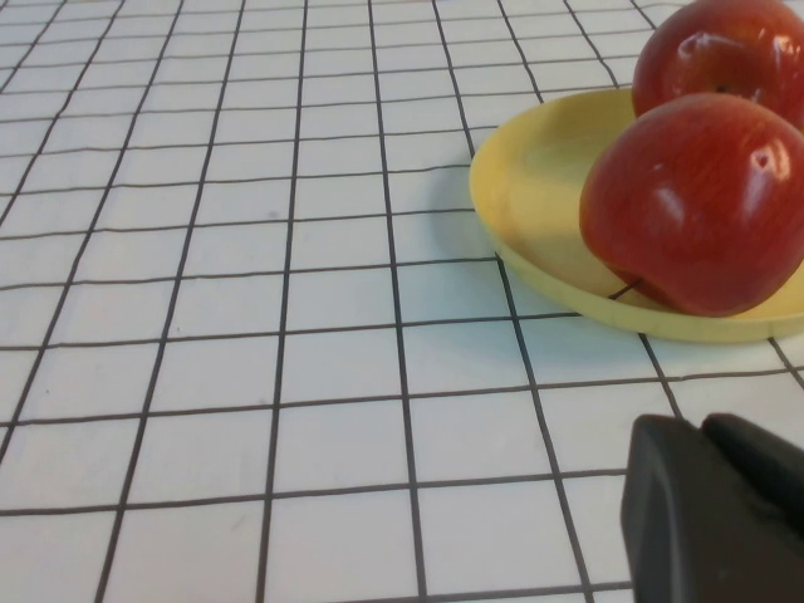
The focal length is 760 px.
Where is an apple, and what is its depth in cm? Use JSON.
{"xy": [694, 195], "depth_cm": 24.7}
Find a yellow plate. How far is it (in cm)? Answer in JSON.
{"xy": [529, 172], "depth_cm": 37.3}
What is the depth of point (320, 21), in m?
0.529
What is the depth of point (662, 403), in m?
0.266
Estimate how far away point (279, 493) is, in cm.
24.7
